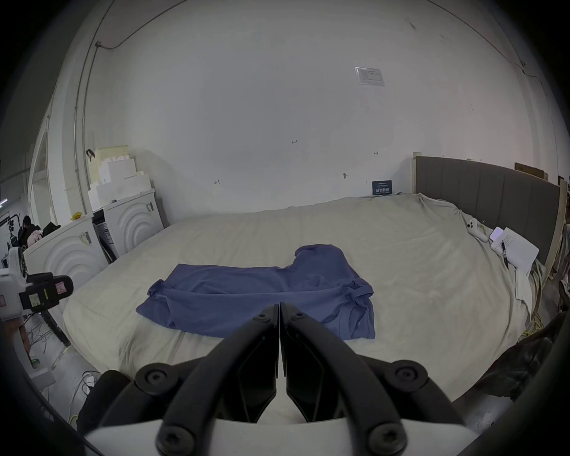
> How much distance separates the camera from the point at 179,175?
a: 1.289m
b: 0.619m
c: 2.683m
a: 1.289m
> How much distance separates the camera from the point at 211,300?
a: 0.413m
b: 0.638m
a: 0.413m
> Between the point at 297,299 and the point at 350,245, what's closest to the camera?
a: the point at 297,299
b: the point at 350,245
a: the point at 297,299
> Would you say the point at 282,255 sits under 0.3m away from the camera?
a: Yes
b: No
b: No
> i need the depth for the point at 361,153
a: 2.271m
b: 4.469m
c: 0.586m
d: 1.154m
d: 1.154m
> What's the camera depth reading for the point at 419,321?
a: 0.139m
b: 0.073m
c: 0.264m
d: 0.499m
c: 0.264m
